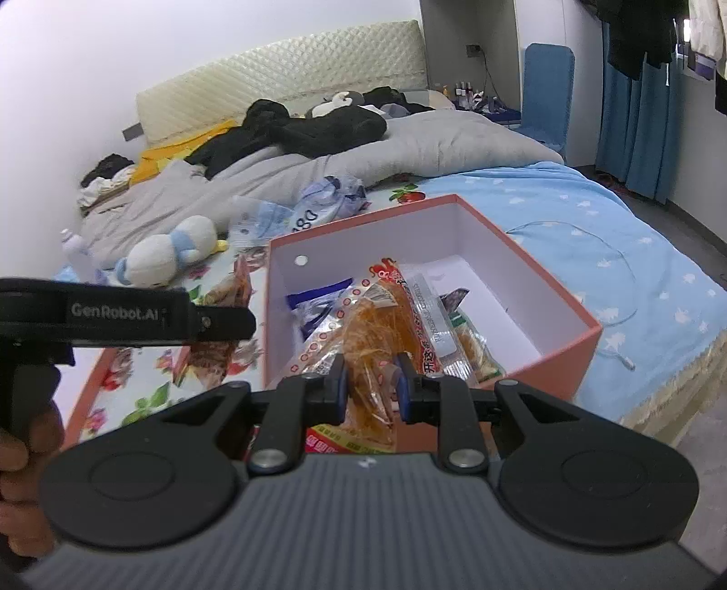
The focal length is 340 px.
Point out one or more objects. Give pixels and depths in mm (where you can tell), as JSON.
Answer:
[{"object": "orange snack bag", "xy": [373, 331], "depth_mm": 156}, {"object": "pink box lid", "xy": [87, 400]}]

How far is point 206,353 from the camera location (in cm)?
18.3

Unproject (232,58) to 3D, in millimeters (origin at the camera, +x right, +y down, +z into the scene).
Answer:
(-791, -1295, 1532)

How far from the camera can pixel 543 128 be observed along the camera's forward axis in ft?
4.848

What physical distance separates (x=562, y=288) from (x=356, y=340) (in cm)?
25.1

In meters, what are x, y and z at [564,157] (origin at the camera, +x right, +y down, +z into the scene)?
(1.006, -0.634, 1.442)

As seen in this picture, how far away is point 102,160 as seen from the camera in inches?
65.21

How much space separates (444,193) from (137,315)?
29.51 inches

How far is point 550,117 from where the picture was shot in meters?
1.393

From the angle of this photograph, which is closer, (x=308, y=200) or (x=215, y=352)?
(x=215, y=352)

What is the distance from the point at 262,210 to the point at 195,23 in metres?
1.733

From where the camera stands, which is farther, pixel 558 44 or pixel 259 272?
pixel 558 44

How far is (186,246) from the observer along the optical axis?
641 millimetres

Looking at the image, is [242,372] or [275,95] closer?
[242,372]

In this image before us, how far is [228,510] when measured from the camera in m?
0.041

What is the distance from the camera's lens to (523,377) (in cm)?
24.3

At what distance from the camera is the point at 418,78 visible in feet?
5.840

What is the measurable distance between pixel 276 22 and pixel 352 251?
6.061 ft
